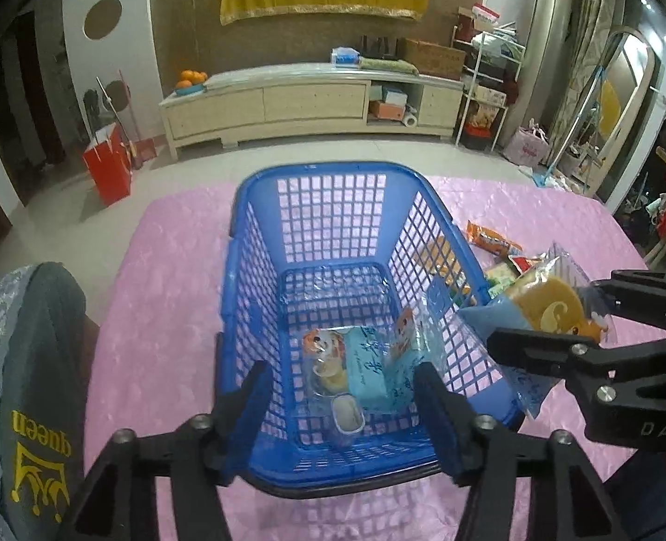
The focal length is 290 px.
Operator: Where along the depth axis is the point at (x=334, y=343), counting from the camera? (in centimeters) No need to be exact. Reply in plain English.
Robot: Close to 24 cm.
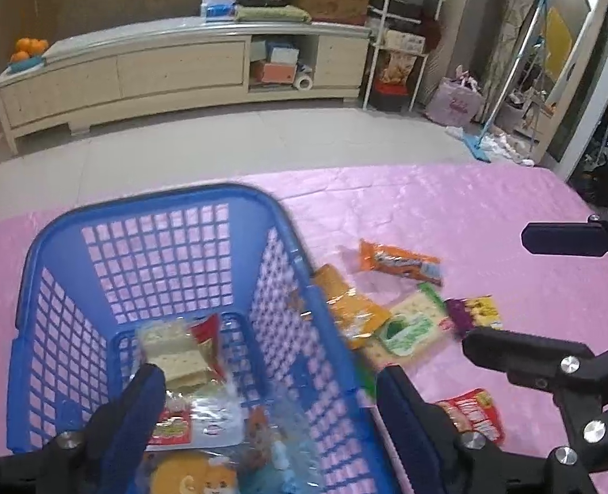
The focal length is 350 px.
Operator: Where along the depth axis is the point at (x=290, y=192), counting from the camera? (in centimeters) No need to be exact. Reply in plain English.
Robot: Close to 45 cm.
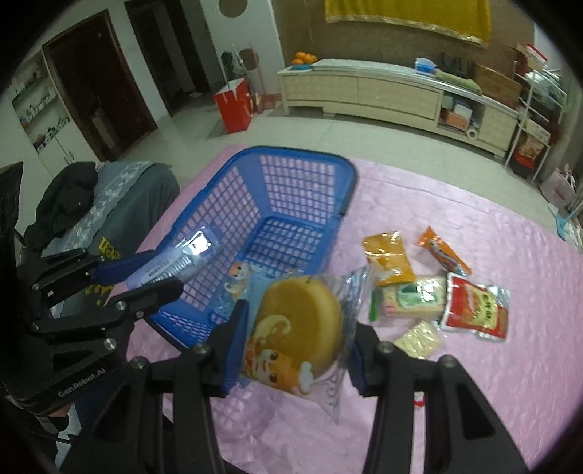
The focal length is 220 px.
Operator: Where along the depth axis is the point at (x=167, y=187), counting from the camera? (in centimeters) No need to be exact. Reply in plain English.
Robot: Close to 66 cm.
